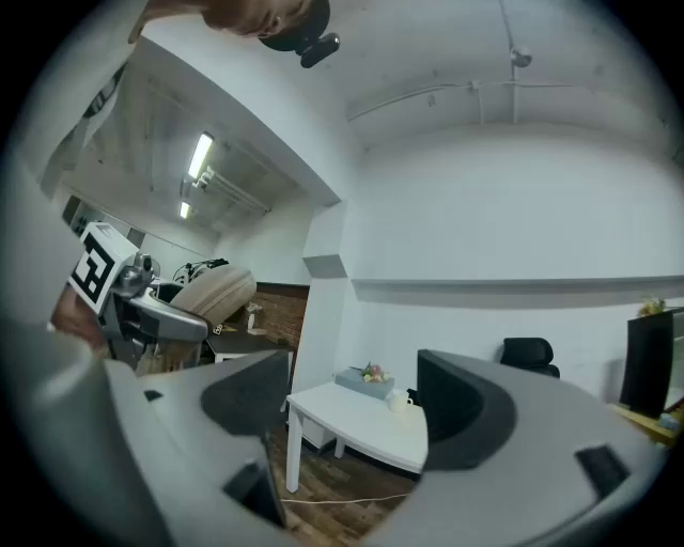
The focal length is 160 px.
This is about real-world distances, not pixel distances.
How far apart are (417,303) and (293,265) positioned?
1.360 m

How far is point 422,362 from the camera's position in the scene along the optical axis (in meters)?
0.077

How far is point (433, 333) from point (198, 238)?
22.077ft

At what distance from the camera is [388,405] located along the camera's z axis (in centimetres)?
69.4

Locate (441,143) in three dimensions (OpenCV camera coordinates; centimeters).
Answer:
(90.5, -123.2, 116.4)

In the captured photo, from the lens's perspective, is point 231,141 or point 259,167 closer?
point 231,141

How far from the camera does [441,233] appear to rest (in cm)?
96.7

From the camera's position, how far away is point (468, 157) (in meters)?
0.985

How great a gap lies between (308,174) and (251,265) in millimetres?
1975

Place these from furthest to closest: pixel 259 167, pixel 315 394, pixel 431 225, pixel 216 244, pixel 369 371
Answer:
1. pixel 216 244
2. pixel 259 167
3. pixel 431 225
4. pixel 369 371
5. pixel 315 394

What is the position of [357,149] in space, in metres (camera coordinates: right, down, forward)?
(0.125, -1.439, 1.608)

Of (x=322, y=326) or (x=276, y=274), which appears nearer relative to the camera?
(x=322, y=326)

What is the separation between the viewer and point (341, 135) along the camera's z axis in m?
1.358

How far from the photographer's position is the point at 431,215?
3.420 ft

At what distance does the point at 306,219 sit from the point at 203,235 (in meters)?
5.127

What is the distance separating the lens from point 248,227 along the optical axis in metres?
3.241

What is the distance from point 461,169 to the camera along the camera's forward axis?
1001mm
